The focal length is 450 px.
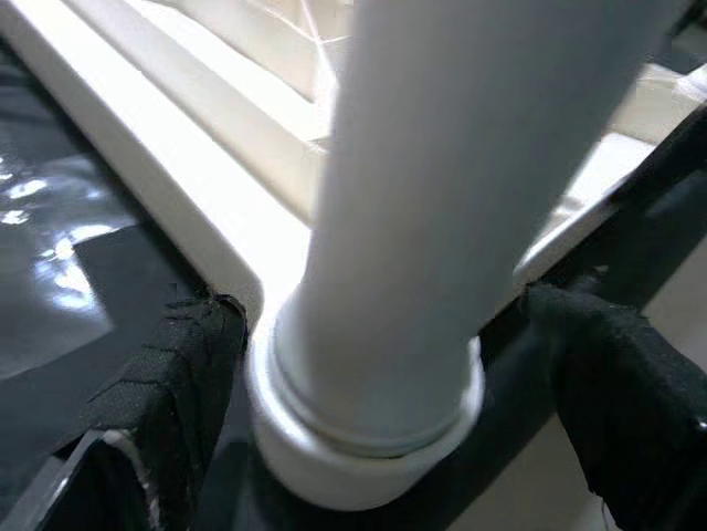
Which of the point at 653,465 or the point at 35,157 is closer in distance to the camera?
the point at 653,465

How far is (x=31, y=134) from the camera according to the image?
0.198m

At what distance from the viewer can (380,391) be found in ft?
0.265

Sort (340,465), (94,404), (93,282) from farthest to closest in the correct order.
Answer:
(93,282) > (340,465) > (94,404)

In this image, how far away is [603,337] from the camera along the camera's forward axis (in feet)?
0.246

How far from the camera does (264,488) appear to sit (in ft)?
0.362

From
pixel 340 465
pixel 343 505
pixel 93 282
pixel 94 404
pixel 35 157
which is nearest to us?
pixel 94 404

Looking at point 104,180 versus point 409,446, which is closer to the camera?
point 409,446

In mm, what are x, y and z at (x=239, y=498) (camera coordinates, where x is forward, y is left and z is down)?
(108, 29, 56)

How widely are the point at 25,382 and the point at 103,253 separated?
51 mm

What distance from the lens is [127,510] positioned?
60 mm

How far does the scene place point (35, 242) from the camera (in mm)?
161

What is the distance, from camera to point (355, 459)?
83 millimetres

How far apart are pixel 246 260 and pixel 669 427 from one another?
0.097 metres

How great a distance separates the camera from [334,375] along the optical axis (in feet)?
0.268

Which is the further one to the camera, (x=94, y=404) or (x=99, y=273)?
(x=99, y=273)

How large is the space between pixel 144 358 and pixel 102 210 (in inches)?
5.07

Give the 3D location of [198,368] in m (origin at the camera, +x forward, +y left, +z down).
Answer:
(0.074, 0.027, 0.017)

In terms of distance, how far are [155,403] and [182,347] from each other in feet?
0.037

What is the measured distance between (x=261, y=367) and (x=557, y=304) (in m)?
0.060

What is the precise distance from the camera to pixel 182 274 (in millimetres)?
160

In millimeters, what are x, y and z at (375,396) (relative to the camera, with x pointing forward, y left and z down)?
(81, -3, 23)

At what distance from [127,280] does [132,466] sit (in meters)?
0.112
